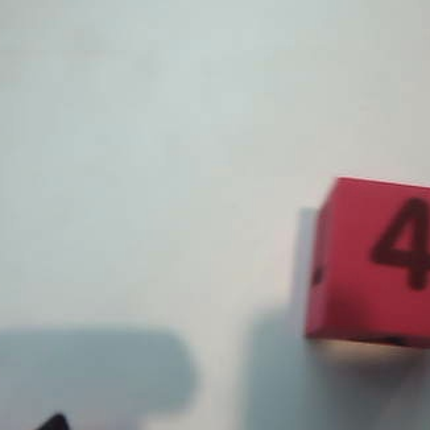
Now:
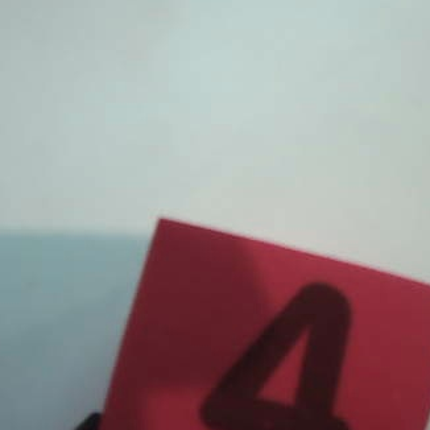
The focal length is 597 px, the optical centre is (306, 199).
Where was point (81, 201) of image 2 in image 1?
[149, 195]
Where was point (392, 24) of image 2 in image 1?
[285, 25]
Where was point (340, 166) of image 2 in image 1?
[286, 121]
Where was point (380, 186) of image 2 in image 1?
[313, 123]
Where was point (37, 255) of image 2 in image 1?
[139, 232]
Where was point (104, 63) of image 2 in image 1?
[129, 115]
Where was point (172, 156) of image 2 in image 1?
[188, 152]
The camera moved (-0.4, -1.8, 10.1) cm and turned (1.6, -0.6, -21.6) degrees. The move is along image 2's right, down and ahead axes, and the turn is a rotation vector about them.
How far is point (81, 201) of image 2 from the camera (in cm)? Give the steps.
In image 1: (149, 195)
Lens distortion: small
With the camera's turn undone = (149, 195) rotated by (-1.6, 0.6, 21.6) degrees = (165, 155)
Disparity in x = 165 - 81 = 84 px
Pixels from centre = 165 - 306 = -141 px
Depth = (focal length * move right - pixels from centre * move ahead) / disparity = (597 * (-0.4) - (-141) * 10.1) / 84 = (-238.8 - (-1424.1)) / 84 = 1185.3 / 84 = 14.1 cm
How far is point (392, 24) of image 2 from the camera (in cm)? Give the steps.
In image 1: (285, 25)
Lens distortion: small
With the camera's turn undone = (285, 25) rotated by (-1.6, 0.6, 21.6) degrees = (353, 48)
Disparity in x = 353 - 392 = -39 px
Pixels from centre = 353 - 306 = 47 px
Depth = (focal length * move right - pixels from centre * move ahead) / disparity = (597 * (-0.4) - 47 * 10.1) / (-39) = (-238.8 - 474.7) / (-39) = -713.5 / (-39) = 18.3 cm
